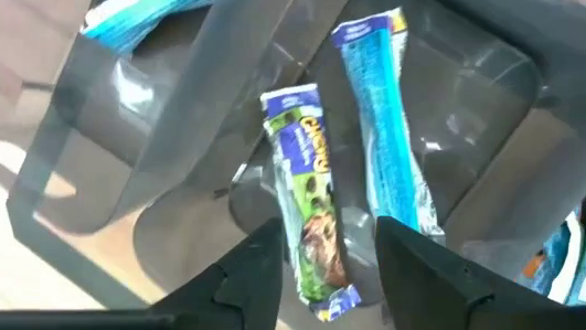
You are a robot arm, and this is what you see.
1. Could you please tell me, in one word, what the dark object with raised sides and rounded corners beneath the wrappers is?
Tray
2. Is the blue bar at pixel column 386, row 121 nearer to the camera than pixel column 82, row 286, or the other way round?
The blue bar at pixel column 386, row 121
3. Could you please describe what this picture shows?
Several colourful wrapped snack bars lie in and around dark plastic compartments, with two black gripper fingers reaching in from the bottom edge.
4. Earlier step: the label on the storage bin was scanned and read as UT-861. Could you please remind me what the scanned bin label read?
The scanned bin label read UT-861.
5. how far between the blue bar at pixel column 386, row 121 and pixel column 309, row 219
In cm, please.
About 7 cm
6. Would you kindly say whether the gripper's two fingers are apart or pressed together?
The gripper's two fingers are apart.
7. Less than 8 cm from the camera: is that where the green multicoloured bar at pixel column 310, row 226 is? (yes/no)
No
